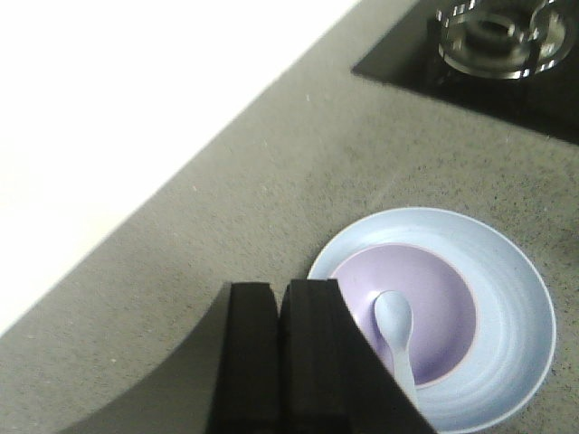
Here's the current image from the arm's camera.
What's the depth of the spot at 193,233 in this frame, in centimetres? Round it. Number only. 58
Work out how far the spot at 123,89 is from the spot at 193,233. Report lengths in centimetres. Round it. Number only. 20
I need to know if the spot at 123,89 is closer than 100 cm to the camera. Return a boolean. True
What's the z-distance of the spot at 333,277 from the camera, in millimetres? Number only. 422
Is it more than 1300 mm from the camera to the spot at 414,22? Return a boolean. False
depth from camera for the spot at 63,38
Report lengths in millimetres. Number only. 468
